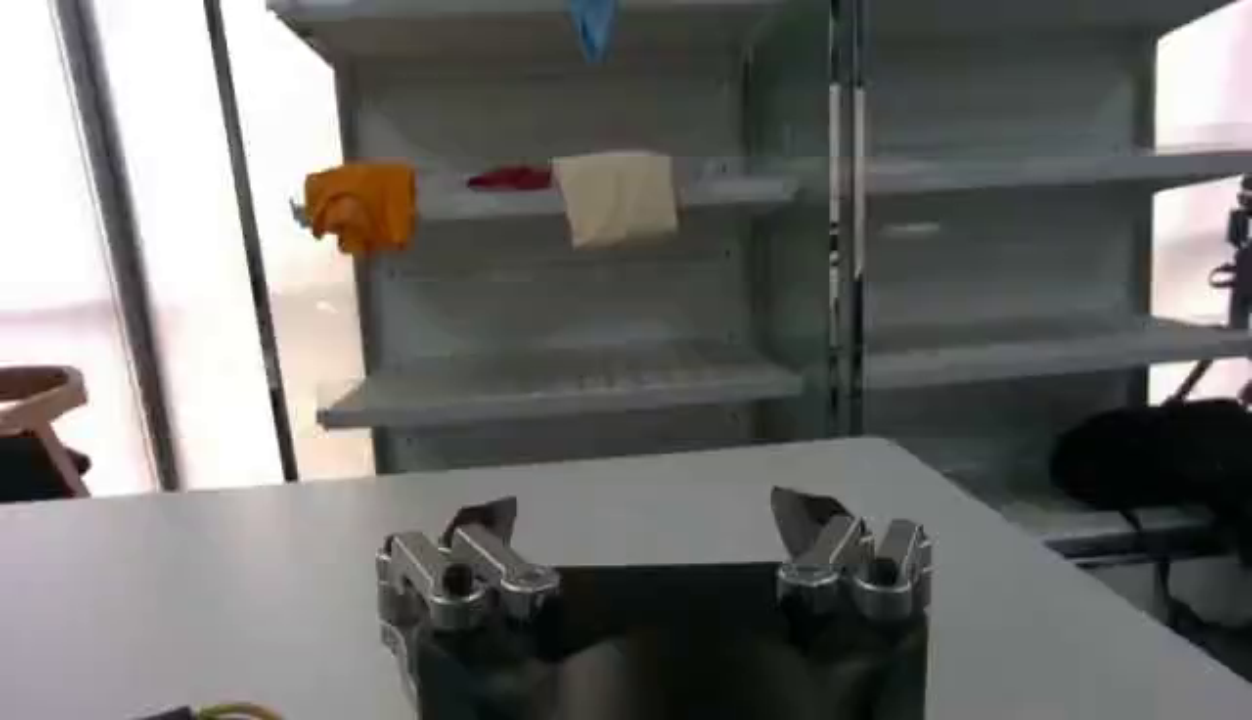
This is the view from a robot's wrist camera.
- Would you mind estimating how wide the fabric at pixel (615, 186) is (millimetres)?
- 193 mm
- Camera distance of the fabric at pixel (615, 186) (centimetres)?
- 113.9 cm
